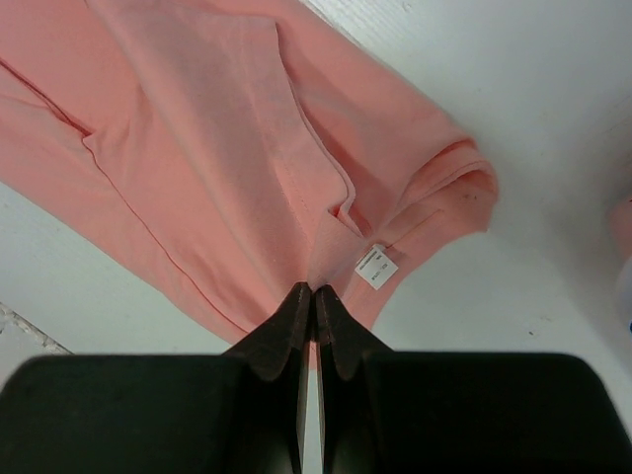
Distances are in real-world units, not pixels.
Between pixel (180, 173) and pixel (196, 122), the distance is 6.0 cm.
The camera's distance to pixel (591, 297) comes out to 28.8 cm.
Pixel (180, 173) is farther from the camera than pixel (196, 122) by 4.8 cm.
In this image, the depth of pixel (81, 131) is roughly 28.9 cm.
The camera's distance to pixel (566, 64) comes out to 23.1 cm.
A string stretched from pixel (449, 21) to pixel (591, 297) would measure 22.3 cm.
